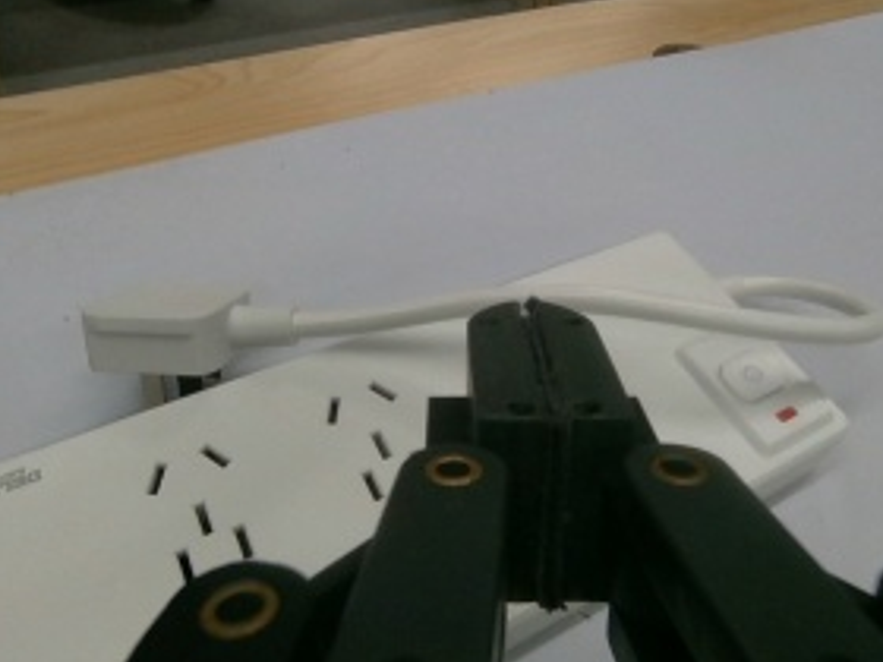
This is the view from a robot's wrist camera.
For the plug, the width is 23 millimeters.
At its longest, the plug measures roughly 35 millimeters.
The white power strip @ <238, 474> lies at roughly 161 millimeters from the camera.
